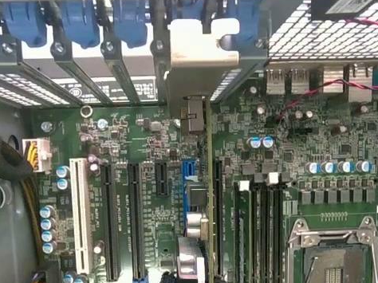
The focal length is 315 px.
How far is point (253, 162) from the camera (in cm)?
24.2
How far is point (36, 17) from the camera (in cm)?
11.3
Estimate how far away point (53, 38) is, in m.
0.12
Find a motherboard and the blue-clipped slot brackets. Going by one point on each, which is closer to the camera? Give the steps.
Motherboard: pixel (320, 154), depth ≈ 24.4 cm
Blue-clipped slot brackets: pixel (82, 27), depth ≈ 11.4 cm
Comparison: 11.4 < 24.4
Closer: blue-clipped slot brackets
